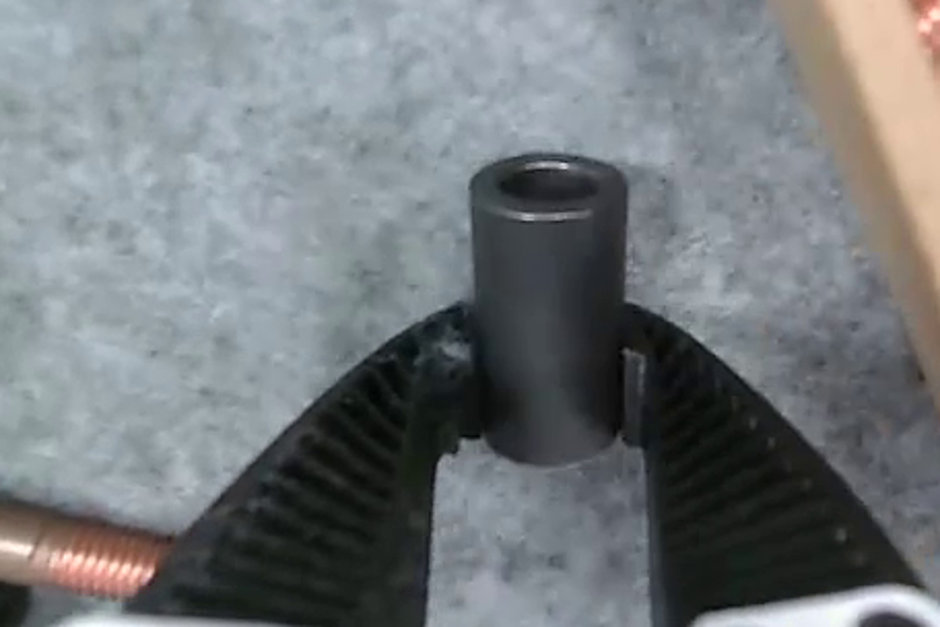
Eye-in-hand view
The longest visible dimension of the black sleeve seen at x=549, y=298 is 39 millimeters.
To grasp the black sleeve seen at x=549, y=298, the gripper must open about 19 millimeters.
